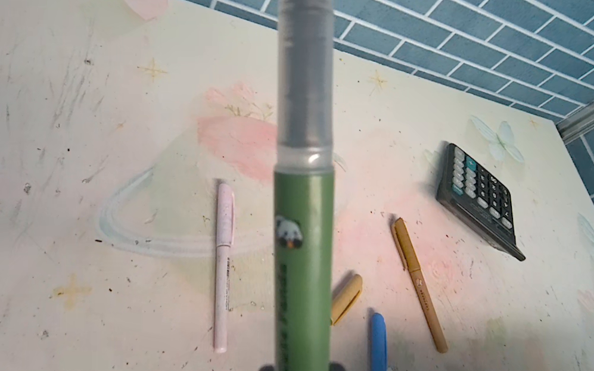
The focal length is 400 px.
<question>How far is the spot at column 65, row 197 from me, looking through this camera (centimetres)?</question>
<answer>32.8</answer>
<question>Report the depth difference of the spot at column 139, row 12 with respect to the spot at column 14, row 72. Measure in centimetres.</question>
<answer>9.1</answer>
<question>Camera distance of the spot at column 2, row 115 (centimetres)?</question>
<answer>33.1</answer>
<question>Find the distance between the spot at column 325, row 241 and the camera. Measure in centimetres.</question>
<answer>7.8</answer>
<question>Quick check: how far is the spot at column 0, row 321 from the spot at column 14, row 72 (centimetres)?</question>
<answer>19.8</answer>
